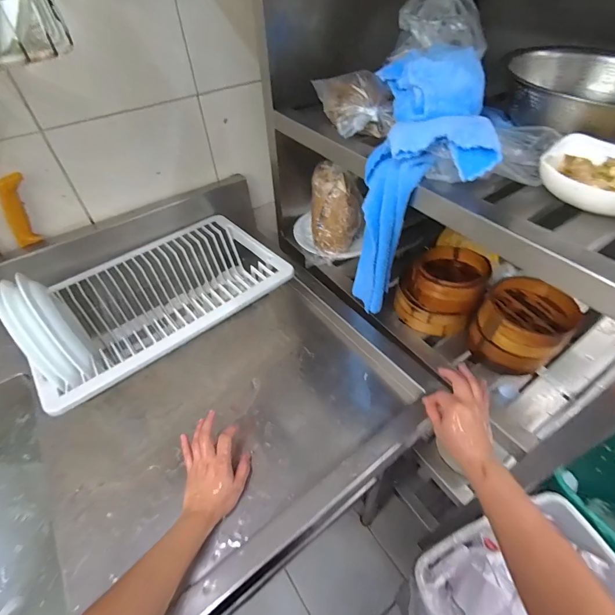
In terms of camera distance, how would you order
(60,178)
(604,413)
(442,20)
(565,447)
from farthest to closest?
(60,178), (442,20), (565,447), (604,413)

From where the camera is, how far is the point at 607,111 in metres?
0.47

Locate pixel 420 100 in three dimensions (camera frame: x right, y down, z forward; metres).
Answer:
(0.180, -0.330, 0.544)

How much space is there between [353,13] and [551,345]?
0.82 meters

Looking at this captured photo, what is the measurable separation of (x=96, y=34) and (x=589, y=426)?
959 millimetres

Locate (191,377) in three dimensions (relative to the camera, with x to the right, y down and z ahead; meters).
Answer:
(-0.250, 0.150, 0.733)

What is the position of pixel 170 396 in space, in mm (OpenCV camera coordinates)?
(-284, 184, 706)

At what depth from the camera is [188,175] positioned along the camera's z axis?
0.81 m

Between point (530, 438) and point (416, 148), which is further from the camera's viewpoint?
point (530, 438)

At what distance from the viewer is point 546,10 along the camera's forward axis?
75.4cm

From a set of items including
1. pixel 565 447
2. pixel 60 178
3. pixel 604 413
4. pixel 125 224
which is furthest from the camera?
pixel 125 224

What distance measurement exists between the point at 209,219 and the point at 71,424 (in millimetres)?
518

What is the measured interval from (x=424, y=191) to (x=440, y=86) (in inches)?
6.87

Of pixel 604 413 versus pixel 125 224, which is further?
pixel 125 224

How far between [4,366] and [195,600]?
0.62 meters

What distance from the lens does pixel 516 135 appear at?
492mm

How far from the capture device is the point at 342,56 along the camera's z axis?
820mm

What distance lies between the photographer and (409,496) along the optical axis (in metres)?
1.11

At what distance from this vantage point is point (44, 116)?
1.956 ft

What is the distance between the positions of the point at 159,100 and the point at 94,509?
75.1cm

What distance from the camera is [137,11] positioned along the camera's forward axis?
0.61 m

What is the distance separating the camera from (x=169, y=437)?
2.261ft

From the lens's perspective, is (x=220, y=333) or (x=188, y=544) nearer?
(x=188, y=544)
